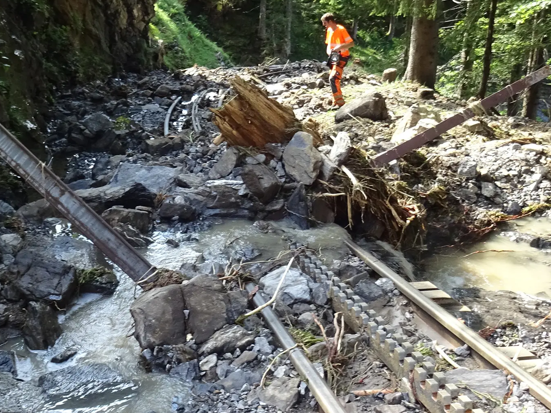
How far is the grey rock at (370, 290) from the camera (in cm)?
529.3
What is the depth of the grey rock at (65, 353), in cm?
443.0
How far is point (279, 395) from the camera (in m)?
3.771
